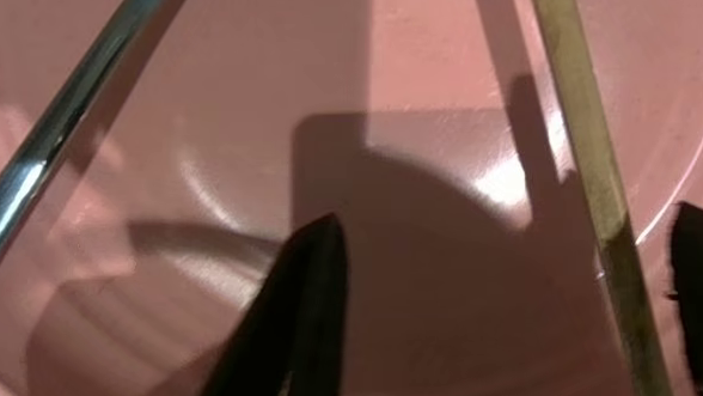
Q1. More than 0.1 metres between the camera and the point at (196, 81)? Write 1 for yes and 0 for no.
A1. 1

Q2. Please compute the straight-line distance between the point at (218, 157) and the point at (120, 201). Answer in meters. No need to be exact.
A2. 0.02 metres.

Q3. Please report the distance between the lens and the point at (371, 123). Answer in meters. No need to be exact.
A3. 0.17 metres.

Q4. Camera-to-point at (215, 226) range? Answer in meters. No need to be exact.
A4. 0.17 metres.

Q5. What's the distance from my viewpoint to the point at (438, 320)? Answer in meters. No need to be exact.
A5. 0.17 metres.

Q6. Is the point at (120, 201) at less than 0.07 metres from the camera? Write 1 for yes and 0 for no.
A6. 0

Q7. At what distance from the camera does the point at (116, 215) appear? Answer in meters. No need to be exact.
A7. 0.17 metres.

